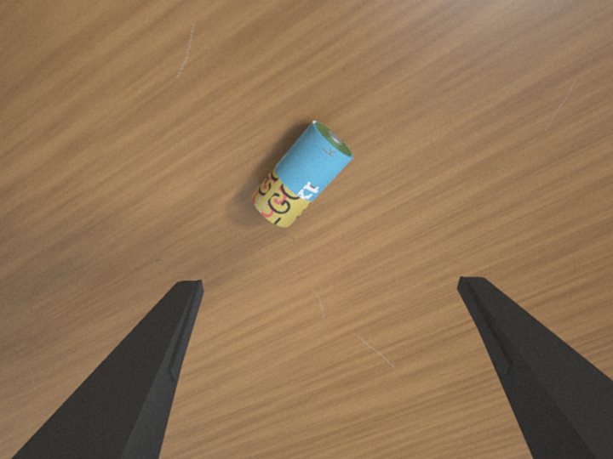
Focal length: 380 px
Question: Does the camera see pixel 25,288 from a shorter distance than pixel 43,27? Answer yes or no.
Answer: No.

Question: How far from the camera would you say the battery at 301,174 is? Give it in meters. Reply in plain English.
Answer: That's 0.180 m.

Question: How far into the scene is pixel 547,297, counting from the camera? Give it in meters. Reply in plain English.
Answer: Maybe 0.270 m.

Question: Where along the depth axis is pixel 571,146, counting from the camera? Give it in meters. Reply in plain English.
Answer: I'd estimate 0.206 m.

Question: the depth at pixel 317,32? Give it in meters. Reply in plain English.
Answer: I'd estimate 0.169 m.

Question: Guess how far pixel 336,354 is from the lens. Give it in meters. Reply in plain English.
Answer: It's roughly 0.293 m from the lens.

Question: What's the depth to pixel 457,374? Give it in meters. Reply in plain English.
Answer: Approximately 0.315 m.

